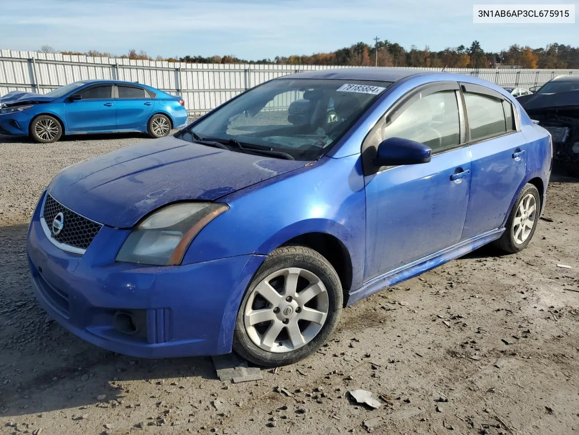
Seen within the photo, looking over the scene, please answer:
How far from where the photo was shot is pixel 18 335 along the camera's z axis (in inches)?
121

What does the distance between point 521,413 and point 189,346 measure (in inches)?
69.3

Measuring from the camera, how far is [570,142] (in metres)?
7.96

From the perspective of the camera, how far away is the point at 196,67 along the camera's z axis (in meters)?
21.3

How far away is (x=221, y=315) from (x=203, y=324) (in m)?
0.10

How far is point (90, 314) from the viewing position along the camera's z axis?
2453 mm

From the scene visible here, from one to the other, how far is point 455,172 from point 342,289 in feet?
4.22

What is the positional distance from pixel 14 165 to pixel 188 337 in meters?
7.46

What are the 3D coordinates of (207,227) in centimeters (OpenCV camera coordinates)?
(-41, 5, 243)

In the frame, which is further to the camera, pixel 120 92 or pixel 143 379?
pixel 120 92

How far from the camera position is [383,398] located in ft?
8.59

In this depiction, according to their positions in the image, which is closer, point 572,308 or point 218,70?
point 572,308

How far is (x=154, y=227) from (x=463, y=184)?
2328mm

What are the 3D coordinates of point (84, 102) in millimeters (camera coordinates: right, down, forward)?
(-4817, -2692, 11414)

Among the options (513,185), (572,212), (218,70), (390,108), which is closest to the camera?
(390,108)

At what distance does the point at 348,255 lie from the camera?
2967 millimetres

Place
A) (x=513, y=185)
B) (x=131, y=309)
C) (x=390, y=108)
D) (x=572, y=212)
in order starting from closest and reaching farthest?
(x=131, y=309) → (x=390, y=108) → (x=513, y=185) → (x=572, y=212)

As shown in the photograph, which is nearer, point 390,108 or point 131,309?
point 131,309

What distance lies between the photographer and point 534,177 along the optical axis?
461 cm

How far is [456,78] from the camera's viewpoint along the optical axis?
393 centimetres

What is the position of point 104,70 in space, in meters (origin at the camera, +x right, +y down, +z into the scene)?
(-7.21, -5.70, 18.92)

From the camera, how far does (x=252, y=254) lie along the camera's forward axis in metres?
2.50

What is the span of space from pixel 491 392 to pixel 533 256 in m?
2.61
